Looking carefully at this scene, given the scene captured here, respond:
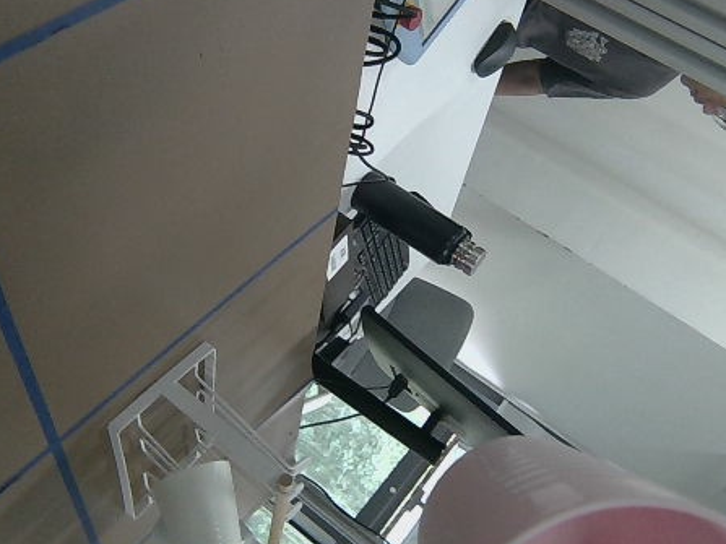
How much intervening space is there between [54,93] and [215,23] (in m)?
0.128

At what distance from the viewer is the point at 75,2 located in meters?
0.404

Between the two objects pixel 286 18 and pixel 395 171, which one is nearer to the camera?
pixel 286 18

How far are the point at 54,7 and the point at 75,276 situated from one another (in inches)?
8.30

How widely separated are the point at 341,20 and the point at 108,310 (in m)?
0.311

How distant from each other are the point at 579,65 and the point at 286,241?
1.119 m

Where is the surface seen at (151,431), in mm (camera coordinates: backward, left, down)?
(-811, 224, 169)

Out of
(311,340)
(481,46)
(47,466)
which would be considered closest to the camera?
(47,466)

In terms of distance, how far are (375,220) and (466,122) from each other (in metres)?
0.393

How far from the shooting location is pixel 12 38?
384 millimetres

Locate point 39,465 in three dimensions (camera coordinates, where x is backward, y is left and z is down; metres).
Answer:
(-0.661, 0.279, 0.167)

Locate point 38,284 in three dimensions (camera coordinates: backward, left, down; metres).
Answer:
(-0.516, 0.220, 0.009)

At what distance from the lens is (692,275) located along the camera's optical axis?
2.394 m

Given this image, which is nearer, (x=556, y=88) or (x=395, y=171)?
(x=395, y=171)

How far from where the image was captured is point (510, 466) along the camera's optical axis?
6.85 inches

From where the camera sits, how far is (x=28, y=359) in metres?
0.557

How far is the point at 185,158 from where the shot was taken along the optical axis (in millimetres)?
574

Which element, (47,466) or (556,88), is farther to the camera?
(556,88)

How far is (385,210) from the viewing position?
3.855ft

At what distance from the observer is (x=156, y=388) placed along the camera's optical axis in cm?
75.1

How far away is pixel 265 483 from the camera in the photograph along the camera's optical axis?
0.712 meters

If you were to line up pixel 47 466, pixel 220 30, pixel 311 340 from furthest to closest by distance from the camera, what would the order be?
pixel 311 340
pixel 47 466
pixel 220 30

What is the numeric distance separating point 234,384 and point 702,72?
0.649m
